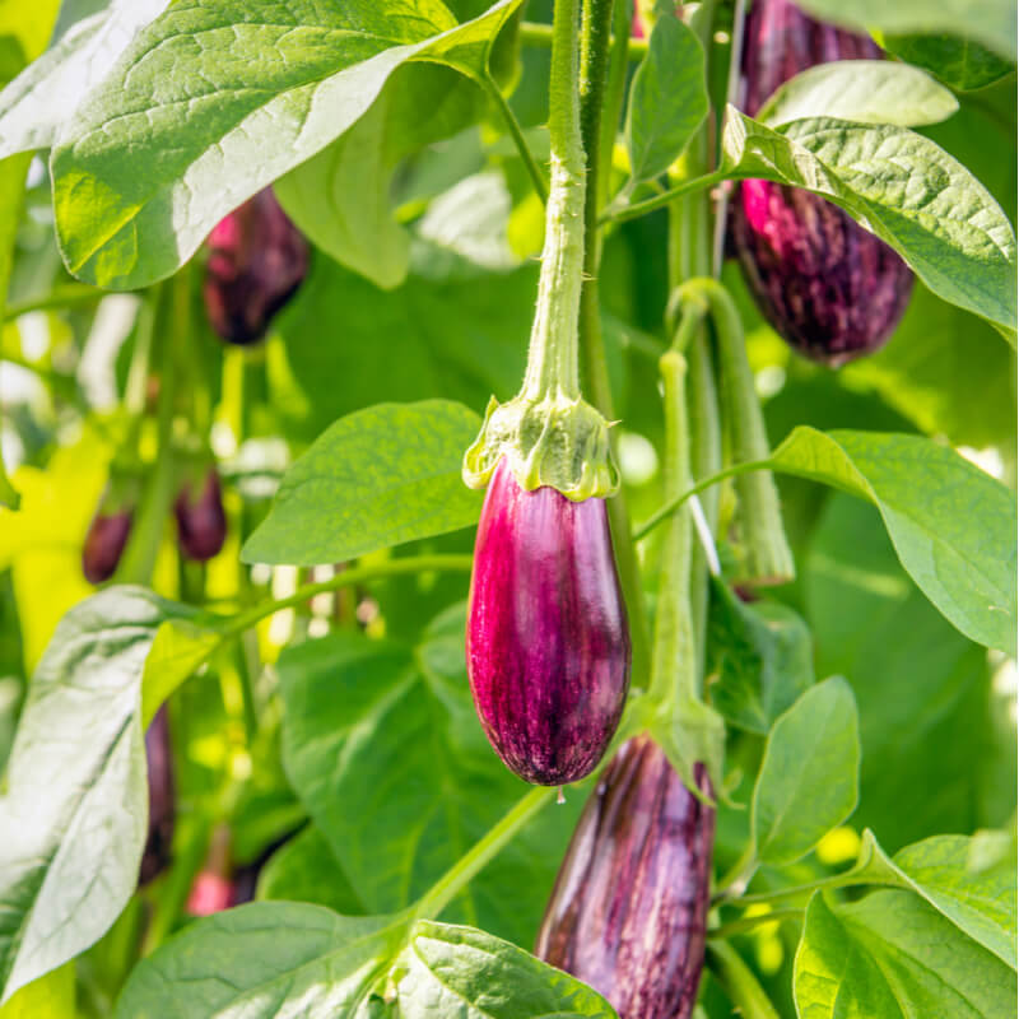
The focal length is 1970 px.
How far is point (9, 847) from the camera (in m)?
0.88
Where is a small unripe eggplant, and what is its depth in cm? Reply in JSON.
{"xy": [547, 632], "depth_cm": 69.7}
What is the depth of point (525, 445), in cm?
70.3
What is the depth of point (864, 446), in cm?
83.7
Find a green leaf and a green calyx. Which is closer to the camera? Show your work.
Green leaf: pixel (372, 487), depth ≈ 80.9 cm
Green calyx: pixel (545, 446), depth ≈ 69.9 cm
Compare the depths: 69.9 < 80.9
Closer: green calyx
